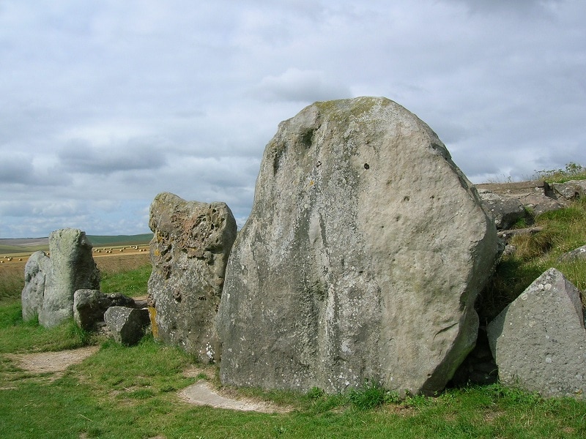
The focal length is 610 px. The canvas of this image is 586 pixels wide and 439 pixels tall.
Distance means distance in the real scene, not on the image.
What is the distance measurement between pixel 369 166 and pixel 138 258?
23.4 m

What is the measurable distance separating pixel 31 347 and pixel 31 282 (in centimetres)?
420

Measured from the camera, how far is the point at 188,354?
1216 centimetres

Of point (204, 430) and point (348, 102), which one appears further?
point (348, 102)

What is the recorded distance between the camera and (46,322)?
16594 millimetres

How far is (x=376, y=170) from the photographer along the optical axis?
8.80 m

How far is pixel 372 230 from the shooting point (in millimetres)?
8664

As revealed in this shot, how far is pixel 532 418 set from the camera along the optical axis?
7082 millimetres

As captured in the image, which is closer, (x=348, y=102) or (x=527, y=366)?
(x=527, y=366)

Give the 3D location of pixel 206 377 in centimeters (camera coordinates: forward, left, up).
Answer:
(1098, 156, -288)

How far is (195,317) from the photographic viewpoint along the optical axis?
12141mm

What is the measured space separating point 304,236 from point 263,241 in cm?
90

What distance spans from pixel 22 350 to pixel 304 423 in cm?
917

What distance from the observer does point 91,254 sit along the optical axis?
17.2m

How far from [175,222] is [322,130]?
4813 mm

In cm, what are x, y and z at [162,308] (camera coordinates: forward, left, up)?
(1295, 278, -190)

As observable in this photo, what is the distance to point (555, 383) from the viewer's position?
762cm

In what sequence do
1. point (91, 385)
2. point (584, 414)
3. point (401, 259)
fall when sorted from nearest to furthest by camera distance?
point (584, 414) < point (401, 259) < point (91, 385)

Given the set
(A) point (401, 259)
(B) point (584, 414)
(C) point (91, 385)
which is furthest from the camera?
(C) point (91, 385)

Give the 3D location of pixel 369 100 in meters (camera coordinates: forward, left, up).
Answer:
(9.34, -1.18, 1.84)

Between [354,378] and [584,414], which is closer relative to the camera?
[584,414]

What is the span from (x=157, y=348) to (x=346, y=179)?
6.12m

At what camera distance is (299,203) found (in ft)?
31.6
